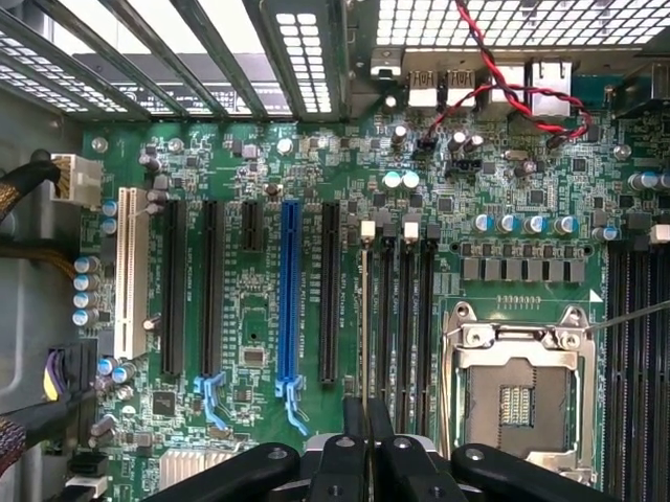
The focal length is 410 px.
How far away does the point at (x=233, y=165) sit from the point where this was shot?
0.217 meters.
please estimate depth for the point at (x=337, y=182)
0.215 meters.
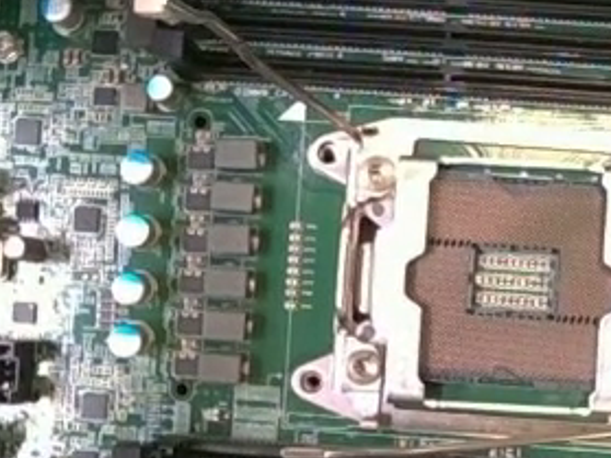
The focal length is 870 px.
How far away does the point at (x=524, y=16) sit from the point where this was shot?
0.213 meters.
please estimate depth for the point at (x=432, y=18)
0.216 meters.
